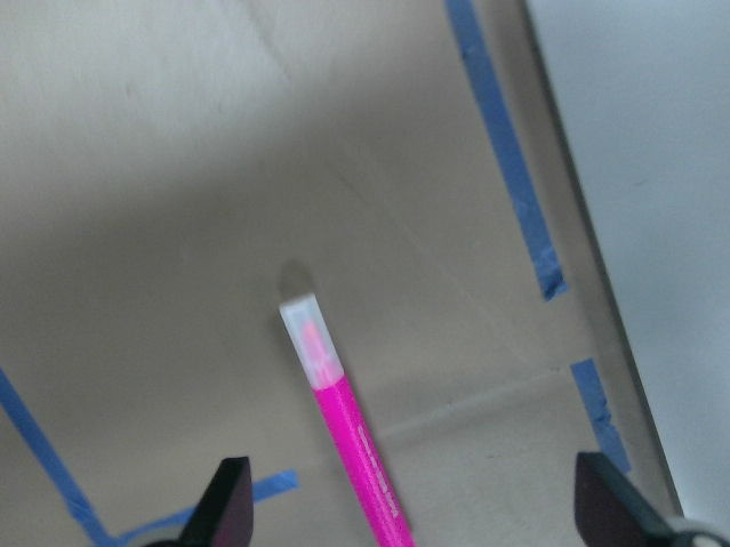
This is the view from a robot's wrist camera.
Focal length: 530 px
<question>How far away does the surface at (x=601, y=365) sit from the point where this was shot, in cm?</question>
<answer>22.7 centimeters</answer>
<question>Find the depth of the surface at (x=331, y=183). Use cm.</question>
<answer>21.2 centimeters</answer>
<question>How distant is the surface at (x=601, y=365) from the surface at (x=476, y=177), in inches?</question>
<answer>3.9 inches</answer>
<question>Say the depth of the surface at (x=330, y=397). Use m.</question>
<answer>0.223 meters</answer>
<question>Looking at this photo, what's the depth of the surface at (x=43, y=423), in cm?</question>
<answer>24.1 centimeters</answer>
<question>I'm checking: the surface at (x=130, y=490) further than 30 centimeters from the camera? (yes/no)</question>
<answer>No</answer>
